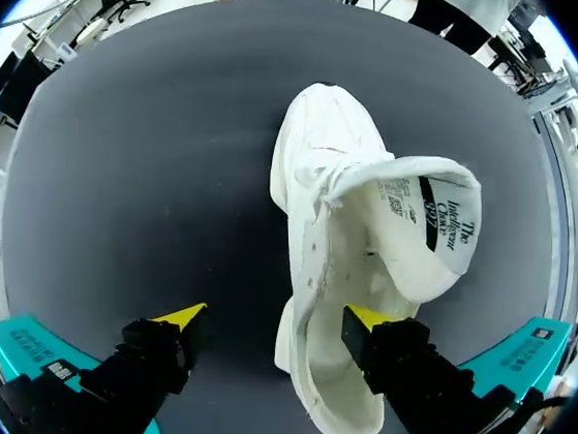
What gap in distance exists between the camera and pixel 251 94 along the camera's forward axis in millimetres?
222

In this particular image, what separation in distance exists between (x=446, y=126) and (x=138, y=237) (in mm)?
422

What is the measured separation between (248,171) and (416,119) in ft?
0.740

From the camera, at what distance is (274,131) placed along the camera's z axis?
21.7cm

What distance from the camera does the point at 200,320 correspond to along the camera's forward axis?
0.087m

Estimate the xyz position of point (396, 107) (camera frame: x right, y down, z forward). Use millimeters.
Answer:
(140, -141, 232)

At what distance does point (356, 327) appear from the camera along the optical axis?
0.296ft

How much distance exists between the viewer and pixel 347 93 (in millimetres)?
173

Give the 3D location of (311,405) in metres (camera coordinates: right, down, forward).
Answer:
(0.016, 0.112, 0.094)

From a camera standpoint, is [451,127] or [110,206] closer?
[110,206]

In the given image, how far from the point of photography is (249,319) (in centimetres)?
19.1

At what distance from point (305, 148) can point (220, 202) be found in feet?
0.341

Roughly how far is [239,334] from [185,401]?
0.441ft

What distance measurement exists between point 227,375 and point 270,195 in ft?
0.645

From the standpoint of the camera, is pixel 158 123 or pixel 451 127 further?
pixel 451 127

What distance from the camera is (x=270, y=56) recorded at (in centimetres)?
23.3

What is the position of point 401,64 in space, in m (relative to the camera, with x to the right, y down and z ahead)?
(0.181, -0.241, 0.248)

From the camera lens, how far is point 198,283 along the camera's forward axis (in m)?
0.193

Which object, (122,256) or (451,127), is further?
(451,127)

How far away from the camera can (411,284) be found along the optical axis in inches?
3.29

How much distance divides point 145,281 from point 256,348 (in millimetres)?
138
